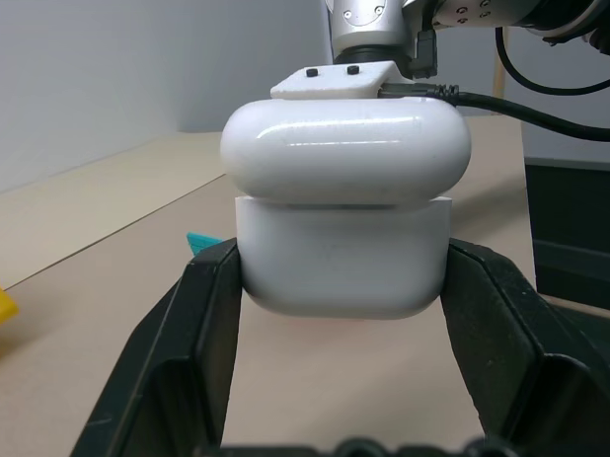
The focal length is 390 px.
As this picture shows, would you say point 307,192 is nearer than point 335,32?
Yes

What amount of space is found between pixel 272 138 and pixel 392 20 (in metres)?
0.195

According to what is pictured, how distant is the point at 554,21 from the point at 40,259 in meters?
0.462

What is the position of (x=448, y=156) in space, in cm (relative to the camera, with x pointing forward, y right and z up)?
(7.2, 2.6, 1.3)

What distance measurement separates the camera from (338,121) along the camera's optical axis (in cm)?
7.3

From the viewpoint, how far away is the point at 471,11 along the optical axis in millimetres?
247

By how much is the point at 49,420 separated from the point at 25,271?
0.211 metres

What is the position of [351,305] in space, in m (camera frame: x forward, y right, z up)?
(0.088, 0.011, -0.017)

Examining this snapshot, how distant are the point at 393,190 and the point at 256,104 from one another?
0.032 metres

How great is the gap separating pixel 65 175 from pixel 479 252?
775 millimetres

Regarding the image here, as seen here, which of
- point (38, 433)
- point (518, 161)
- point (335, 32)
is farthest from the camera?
point (518, 161)

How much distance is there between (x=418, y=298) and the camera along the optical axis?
0.086 m

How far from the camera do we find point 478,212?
1.064 feet

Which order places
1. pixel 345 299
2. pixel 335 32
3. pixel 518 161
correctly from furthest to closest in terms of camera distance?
1. pixel 518 161
2. pixel 335 32
3. pixel 345 299

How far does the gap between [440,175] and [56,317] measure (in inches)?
11.20

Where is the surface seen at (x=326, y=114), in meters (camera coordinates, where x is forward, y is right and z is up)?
(0.074, 0.004, 0.022)

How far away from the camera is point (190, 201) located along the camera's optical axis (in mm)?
460

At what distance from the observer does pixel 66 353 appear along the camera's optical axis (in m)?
0.227

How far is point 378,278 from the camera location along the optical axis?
0.281 feet

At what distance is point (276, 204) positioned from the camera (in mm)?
85

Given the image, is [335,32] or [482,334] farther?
[335,32]

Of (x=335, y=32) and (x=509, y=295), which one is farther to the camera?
(x=335, y=32)

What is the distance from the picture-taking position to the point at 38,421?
18.1cm
